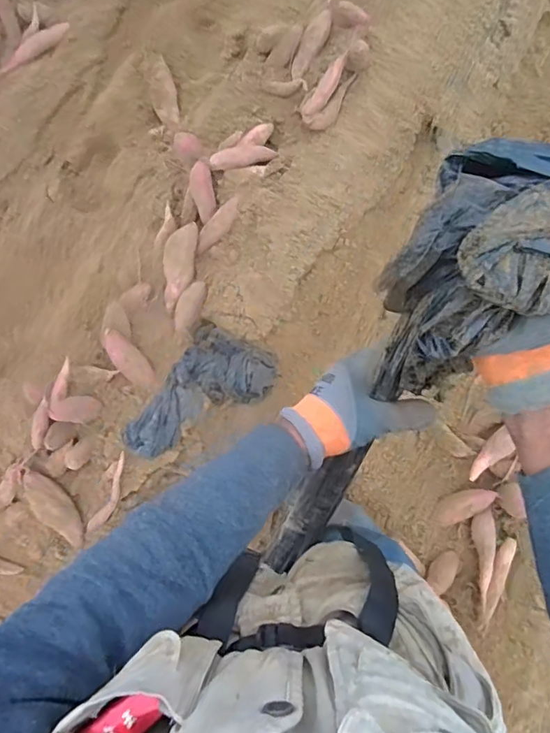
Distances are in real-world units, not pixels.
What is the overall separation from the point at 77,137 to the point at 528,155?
6.017ft

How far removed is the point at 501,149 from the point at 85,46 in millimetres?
1926

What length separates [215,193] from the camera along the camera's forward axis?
1.587 metres

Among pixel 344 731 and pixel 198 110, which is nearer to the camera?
pixel 344 731

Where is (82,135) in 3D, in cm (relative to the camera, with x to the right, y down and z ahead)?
(-67.4, -81.7, 180.0)

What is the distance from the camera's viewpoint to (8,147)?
177.0cm

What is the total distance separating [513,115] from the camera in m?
1.777

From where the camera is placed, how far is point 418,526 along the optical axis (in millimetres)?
1419

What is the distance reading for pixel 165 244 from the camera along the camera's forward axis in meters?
1.621

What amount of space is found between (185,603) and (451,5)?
204.6 centimetres

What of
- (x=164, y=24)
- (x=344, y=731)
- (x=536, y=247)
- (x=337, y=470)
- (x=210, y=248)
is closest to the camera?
(x=344, y=731)

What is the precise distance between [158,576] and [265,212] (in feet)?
4.308

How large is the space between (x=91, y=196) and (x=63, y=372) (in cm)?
66.3

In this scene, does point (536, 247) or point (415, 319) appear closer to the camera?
point (536, 247)

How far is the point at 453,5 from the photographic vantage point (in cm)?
167.9

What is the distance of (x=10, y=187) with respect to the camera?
1.756 meters

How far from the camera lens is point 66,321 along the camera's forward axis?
1693mm

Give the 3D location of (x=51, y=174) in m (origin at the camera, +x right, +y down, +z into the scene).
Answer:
(-0.767, -0.667, 1.780)

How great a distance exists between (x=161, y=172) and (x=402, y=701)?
1.720 metres

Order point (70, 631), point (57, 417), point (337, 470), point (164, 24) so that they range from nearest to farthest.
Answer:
point (70, 631), point (337, 470), point (57, 417), point (164, 24)

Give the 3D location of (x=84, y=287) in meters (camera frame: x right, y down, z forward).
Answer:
(-0.626, -0.264, 1.712)

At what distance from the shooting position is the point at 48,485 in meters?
1.528
